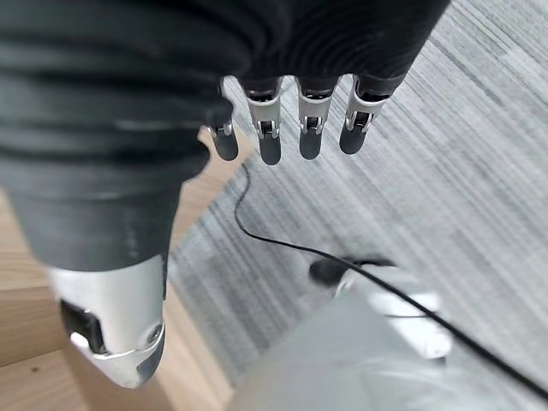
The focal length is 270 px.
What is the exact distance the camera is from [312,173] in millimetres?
612

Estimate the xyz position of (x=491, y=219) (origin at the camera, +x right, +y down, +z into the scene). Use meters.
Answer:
(0.421, 0.001, 0.490)

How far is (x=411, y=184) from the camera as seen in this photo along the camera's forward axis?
1.771ft

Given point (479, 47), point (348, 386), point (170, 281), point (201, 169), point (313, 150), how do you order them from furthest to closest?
point (170, 281)
point (479, 47)
point (313, 150)
point (348, 386)
point (201, 169)

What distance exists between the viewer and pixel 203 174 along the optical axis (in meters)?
0.55

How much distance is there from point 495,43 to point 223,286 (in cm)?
76.5

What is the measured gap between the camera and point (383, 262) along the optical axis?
21.52 inches

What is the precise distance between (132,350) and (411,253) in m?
0.56

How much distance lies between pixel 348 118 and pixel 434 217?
18.34 inches

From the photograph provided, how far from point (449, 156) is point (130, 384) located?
61.8 cm

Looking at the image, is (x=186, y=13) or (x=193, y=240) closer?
(x=186, y=13)

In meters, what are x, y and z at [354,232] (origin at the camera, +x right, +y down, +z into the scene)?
(0.199, 0.028, 0.570)

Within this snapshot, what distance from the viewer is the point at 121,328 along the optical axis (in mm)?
70

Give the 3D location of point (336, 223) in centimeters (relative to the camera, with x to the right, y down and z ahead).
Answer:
(16.5, 0.8, 58.5)

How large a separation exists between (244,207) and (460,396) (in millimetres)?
557

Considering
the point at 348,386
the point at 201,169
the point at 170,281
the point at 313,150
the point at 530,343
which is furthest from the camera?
the point at 170,281

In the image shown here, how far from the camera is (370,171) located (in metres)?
0.57

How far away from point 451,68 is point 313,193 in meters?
0.36

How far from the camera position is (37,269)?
16.10 inches

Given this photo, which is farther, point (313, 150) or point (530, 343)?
point (530, 343)

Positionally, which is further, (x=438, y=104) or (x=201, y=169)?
(x=438, y=104)

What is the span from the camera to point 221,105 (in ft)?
0.20

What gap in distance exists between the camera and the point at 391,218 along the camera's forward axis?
1.795 feet
